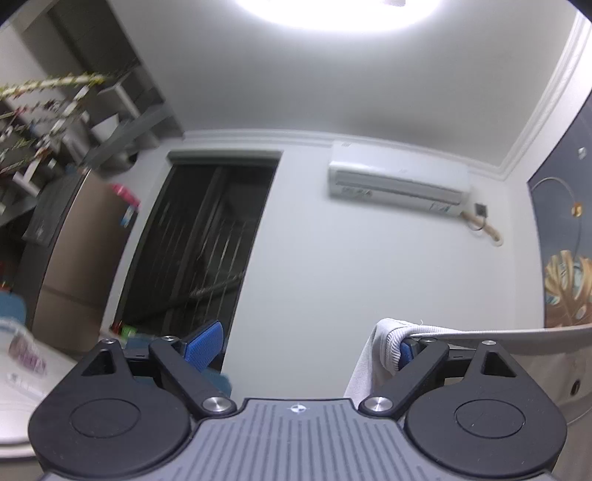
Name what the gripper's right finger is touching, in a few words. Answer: white fabric
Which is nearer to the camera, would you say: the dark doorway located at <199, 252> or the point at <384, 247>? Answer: the point at <384, 247>
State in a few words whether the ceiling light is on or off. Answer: switched on
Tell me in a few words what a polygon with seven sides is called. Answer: a heptagon
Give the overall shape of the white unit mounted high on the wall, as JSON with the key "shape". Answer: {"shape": "long rectangular box"}
